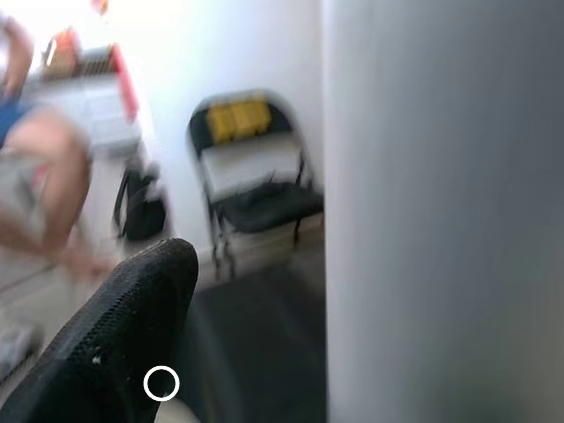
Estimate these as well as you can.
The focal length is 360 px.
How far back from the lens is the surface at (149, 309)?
About 7.0 cm.

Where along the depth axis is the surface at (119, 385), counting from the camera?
It's roughly 6.1 cm from the lens.

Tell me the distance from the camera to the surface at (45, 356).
The depth is 6.1 cm.

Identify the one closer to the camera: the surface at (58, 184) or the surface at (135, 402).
The surface at (135, 402) is nearer.

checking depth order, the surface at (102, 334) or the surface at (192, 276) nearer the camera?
The surface at (102, 334) is closer.

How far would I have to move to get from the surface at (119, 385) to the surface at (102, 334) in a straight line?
About 1.0 cm, straight-line.

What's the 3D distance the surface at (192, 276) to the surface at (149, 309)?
About 2.0 cm, straight-line.

